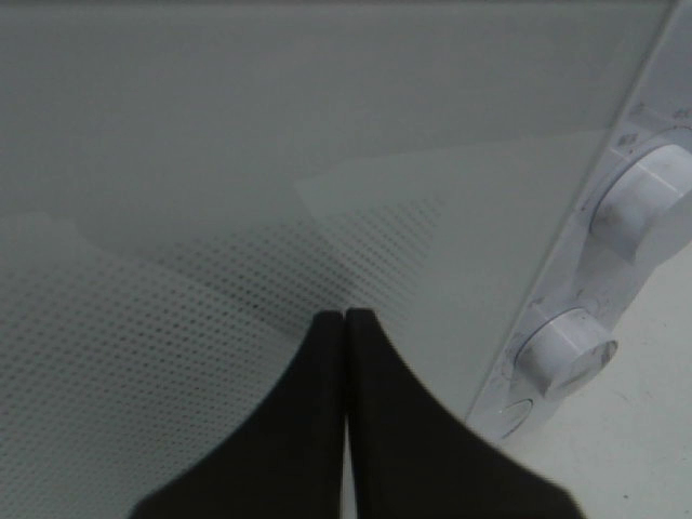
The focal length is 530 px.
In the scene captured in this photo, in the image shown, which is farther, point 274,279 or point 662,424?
point 662,424

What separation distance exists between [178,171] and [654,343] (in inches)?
15.38

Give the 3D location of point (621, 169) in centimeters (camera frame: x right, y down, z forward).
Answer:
(8.4, -2.0, 16.4)

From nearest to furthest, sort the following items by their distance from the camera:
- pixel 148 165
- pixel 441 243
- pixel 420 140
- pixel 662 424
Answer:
pixel 148 165, pixel 420 140, pixel 441 243, pixel 662 424

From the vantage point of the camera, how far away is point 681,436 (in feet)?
1.07

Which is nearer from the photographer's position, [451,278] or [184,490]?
[184,490]

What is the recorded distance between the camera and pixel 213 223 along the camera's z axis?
10.0 centimetres

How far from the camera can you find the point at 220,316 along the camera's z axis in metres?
0.11

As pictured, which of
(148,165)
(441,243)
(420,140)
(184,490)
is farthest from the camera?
(441,243)

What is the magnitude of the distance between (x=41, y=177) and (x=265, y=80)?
38 millimetres

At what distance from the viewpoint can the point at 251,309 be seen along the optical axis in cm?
11.8

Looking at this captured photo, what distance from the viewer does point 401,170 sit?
11.7 cm

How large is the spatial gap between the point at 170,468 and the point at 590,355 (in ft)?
0.51

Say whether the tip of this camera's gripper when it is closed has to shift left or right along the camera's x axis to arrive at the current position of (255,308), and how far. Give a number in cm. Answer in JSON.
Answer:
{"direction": "left", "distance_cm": 2.0}

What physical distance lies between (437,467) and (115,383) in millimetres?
75

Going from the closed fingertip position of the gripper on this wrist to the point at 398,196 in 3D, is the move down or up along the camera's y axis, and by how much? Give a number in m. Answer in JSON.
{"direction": "up", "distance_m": 0.041}

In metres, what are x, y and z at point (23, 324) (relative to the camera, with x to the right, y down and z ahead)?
(-0.056, 0.015, 0.093)

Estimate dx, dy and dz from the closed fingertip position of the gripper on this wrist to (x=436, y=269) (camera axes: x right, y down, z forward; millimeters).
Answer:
(25, -22, 25)

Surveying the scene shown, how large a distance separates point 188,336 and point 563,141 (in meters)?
0.10

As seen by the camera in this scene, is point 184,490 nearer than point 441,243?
Yes

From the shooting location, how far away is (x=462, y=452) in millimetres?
67

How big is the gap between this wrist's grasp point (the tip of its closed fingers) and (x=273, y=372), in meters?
0.02

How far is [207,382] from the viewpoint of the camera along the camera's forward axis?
0.12 meters

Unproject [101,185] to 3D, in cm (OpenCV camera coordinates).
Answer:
(-3.9, -0.8, 8.6)

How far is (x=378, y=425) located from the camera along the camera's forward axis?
0.07 m

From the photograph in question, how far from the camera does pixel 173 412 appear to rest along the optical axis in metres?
0.12

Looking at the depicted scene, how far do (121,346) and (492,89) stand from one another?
9.4cm
